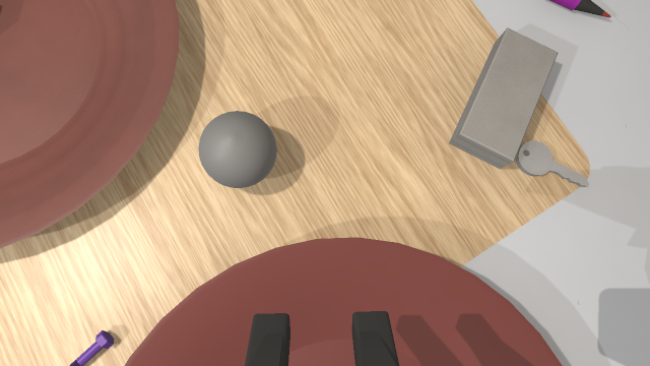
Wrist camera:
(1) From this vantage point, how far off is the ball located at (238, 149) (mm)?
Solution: 196
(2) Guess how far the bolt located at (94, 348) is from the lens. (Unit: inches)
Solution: 8.0
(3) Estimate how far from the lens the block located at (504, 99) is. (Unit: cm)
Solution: 23.6
